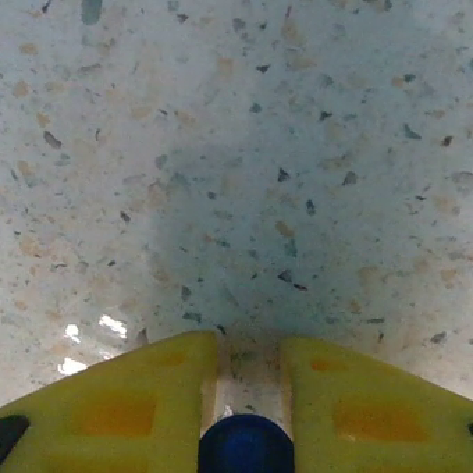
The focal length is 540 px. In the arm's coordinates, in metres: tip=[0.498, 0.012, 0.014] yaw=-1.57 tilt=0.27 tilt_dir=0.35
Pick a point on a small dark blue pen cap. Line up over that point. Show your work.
Small dark blue pen cap: at (248, 457)
Going straight down, the gripper lands at: (246, 360)
Gap right in the picture ≈ 0.002 m
Gap up in the picture ≈ -0.007 m
Picture right, in the arm's axes = (cos(yaw), sin(yaw)) = (cos(-1.57), sin(-1.57)) = (0.001, -1.000)
Picture up, in the arm's axes = (-sin(yaw), cos(yaw)) = (1.000, 0.001)
Move = gap right × picture right + gap up × picture up = 0.002 × (0.001, -1.000) + (-0.007) × (1.000, 0.001) = (-0.007, -0.002) m
Goal = tip + move = (0.498, 0.012) + (-0.007, -0.002) = (0.491, 0.010) m
Distance to move = √((-0.007)² + (-0.002)²) = 0.007 m
Lined up already (within 0.02 m)? 0.007 < 0.02, so yes
